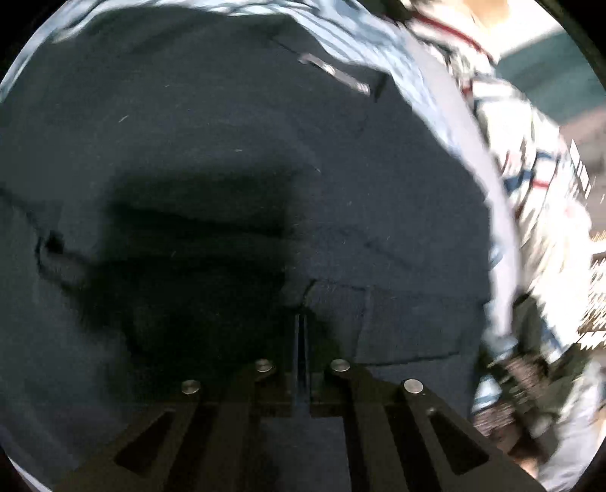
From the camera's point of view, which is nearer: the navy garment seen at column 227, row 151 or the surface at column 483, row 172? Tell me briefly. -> Closer: the navy garment seen at column 227, row 151
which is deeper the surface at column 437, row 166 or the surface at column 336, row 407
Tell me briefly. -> the surface at column 437, row 166
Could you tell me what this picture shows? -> A two-fingered black gripper reaches down to a dark piece of clothing, with striped and patterned fabrics heaped around it.
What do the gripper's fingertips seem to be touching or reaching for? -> Dark cloth, near a seam
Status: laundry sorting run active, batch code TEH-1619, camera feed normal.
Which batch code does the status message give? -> The batch code is TEH-1619.
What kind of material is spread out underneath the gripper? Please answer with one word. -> Fabric
